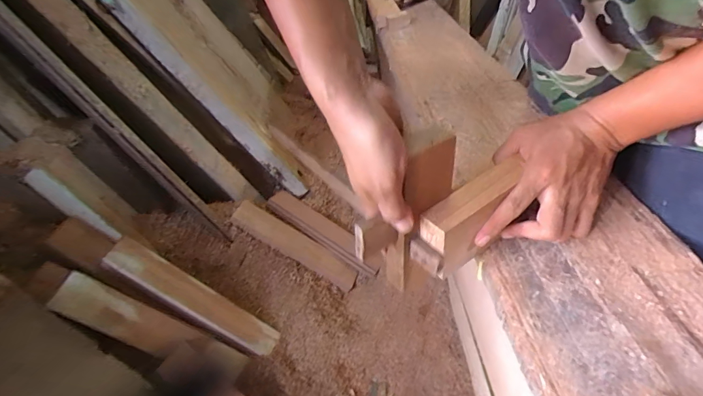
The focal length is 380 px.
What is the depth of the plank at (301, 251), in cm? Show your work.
Edge pixels: (235, 209), (354, 282)
Actual span ≈ 39.2 cm
Span in pixels = √((354 - 235)² + (282 - 209)²) = 140 px
Distance from the camera = focal length · actual span / span in pixels = 380 · 39.2 / 140 = 106.4 cm
